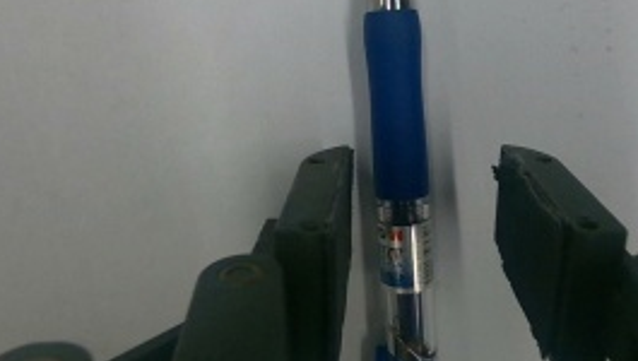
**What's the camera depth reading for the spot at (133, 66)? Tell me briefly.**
From the viewpoint of this photo, the spot at (133, 66) is 0.110 m away.

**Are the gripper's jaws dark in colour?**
Yes, they are dark.

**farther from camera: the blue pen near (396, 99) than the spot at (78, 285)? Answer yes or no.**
no

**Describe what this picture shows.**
A pen with a blue grip and a clear barrel lies on a pale surface between the two dark jaws of a gripper.

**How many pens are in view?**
There is one pen in view.

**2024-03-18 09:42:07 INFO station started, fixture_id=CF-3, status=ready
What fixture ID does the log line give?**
The fixture ID is CF-3.

